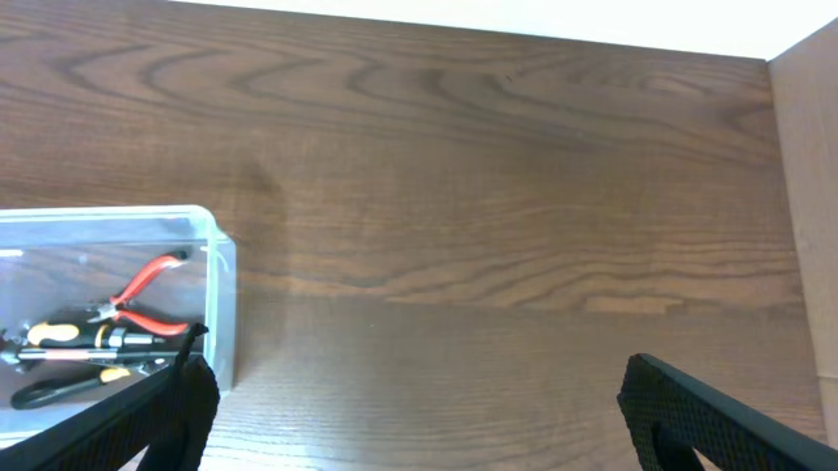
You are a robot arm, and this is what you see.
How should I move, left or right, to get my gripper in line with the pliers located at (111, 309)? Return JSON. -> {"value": "left"}
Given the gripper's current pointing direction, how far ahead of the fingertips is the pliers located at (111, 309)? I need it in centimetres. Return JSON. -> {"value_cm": 27.7}
